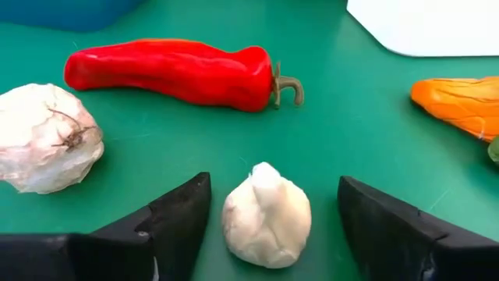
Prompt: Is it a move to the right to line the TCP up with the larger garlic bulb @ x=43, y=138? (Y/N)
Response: N

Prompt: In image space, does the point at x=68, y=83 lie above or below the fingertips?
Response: Above

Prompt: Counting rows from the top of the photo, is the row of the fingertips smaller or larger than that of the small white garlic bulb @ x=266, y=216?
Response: Smaller

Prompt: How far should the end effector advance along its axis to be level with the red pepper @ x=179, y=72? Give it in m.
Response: 0.040 m

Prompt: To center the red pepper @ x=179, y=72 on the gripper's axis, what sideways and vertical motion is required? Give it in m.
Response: Left: 0.048 m, up: 0.045 m

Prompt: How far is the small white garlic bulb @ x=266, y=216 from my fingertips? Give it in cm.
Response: 3.3 cm

